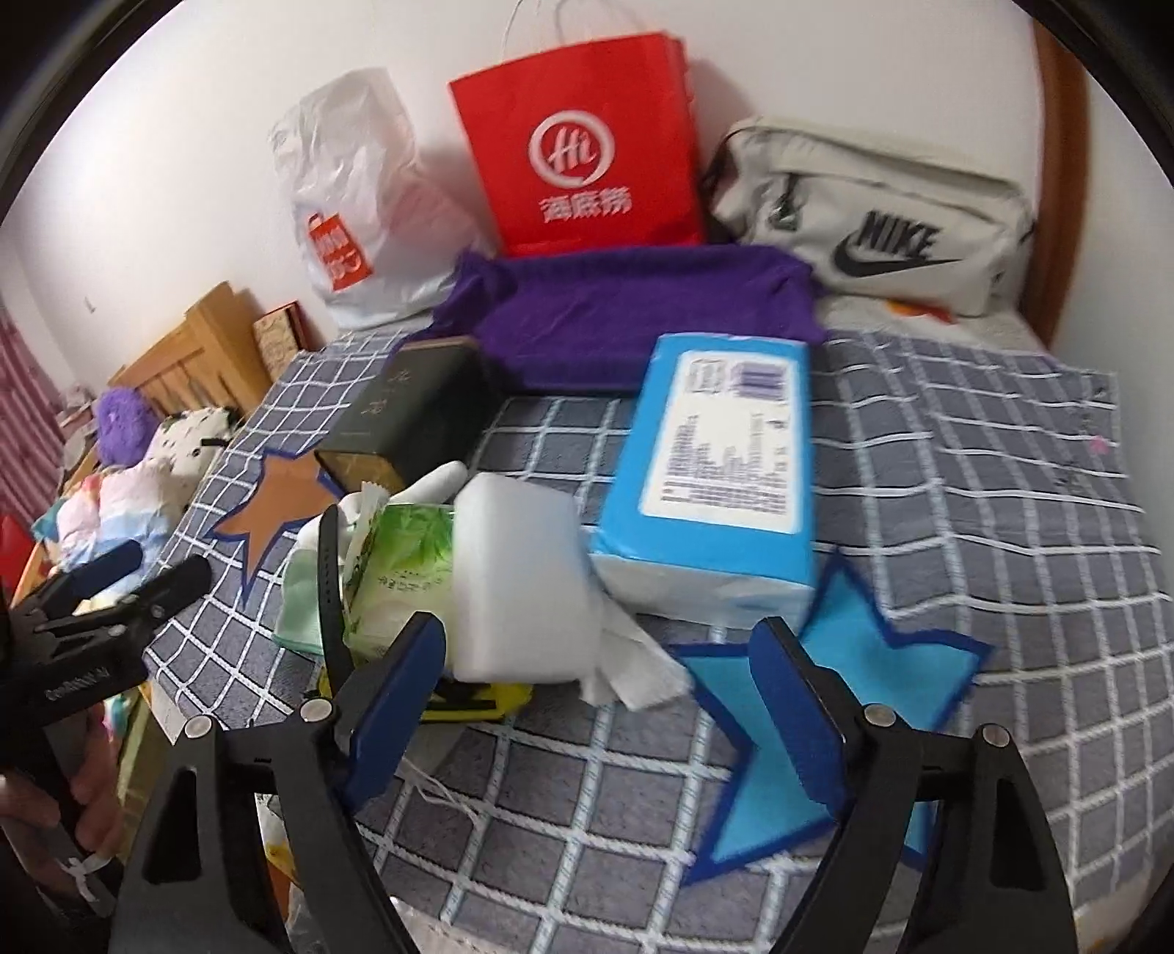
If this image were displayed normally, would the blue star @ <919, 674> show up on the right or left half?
Right
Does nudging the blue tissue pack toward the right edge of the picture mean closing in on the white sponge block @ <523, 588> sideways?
No
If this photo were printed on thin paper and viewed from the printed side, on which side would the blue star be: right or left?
Right
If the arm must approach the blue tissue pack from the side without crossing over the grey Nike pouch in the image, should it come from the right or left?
Left
